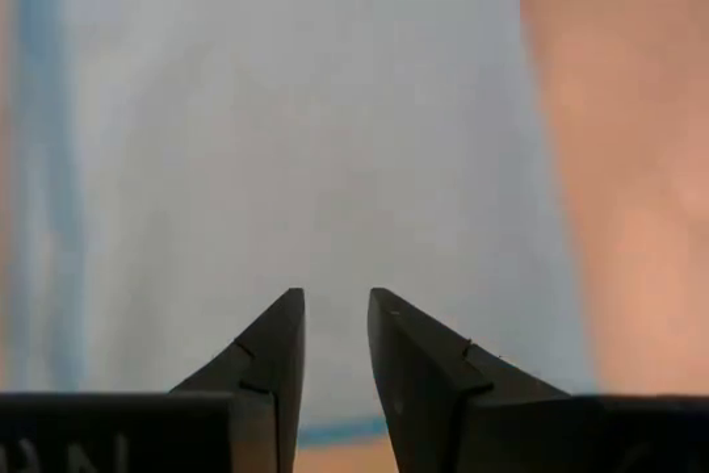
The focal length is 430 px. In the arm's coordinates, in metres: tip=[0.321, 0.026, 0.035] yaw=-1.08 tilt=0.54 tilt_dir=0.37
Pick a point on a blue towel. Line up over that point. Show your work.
Blue towel: pixel (302, 185)
Where the gripper would land: (313, 317)
Error right in the picture ≈ -0.003 m
Error up in the picture ≈ 0.047 m
Picture right, in the arm's axes = (cos(yaw), sin(yaw)) = (cos(-1.08), sin(-1.08)) = (0.471, -0.882)
Picture up, in the arm's axes = (-sin(yaw), cos(yaw)) = (0.882, 0.471)
Move = error right × picture right + error up × picture up = -0.003 × (0.471, -0.882) + 0.047 × (0.882, 0.471) = (0.040, 0.025) m
Target = tip + move = (0.321, 0.026) + (0.040, 0.025) = (0.361, 0.051) m
Distance to move = √(0.040² + 0.025²) = 0.047 m
Lined up to begin with (within 0.02 m)? 0.047 ≥ 0.02, so no
